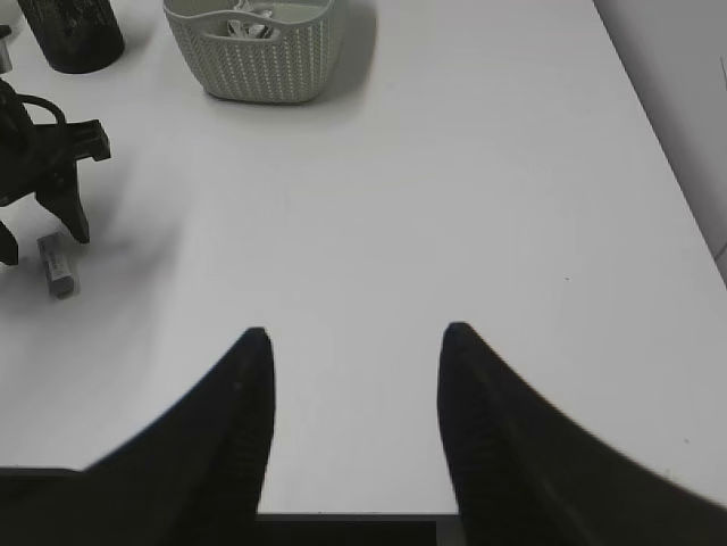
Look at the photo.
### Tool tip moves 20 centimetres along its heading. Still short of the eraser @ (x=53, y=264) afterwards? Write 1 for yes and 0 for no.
1

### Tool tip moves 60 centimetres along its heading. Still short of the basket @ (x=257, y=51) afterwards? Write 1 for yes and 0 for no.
0

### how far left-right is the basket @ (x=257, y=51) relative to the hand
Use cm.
7.9 centimetres to the left

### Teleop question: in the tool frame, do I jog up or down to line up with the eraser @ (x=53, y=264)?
down

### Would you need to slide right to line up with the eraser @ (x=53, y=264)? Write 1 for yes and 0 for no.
0

